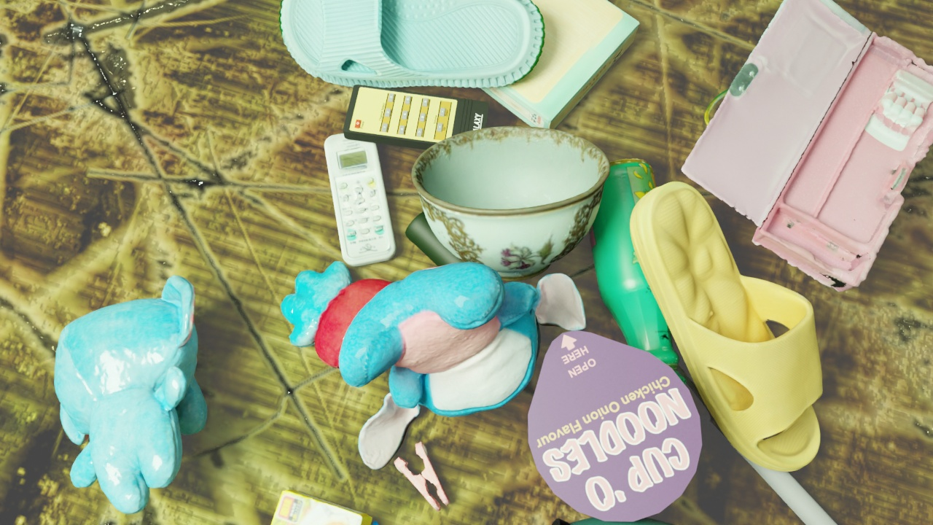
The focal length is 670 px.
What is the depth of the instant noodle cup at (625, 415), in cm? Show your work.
Edge pixels: (599, 335), (601, 521)
Real size: about 14.7 cm
Apparent size = sqrt((601 - 599)^2 + (521 - 335)^2) = 186 px
Distance = focal length * real size / apparent size = 670 * 14.7 / 186 = 53.0 cm
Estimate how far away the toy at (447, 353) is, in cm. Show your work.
Edge pixels: (358, 437), (585, 319)
Real size: about 19.8 cm
Apparent size = sqrt((585 - 358)^2 + (437 - 319)^2) = 256 px
Distance = focal length * real size / apparent size = 670 * 19.8 / 256 = 51.8 cm
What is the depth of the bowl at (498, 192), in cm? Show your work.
Edge pixels: (412, 174), (608, 174)
Real size: about 16.7 cm
Apparent size = 608 - 412 = 196 px
Distance = focal length * real size / apparent size = 670 * 16.7 / 196 = 57.1 cm
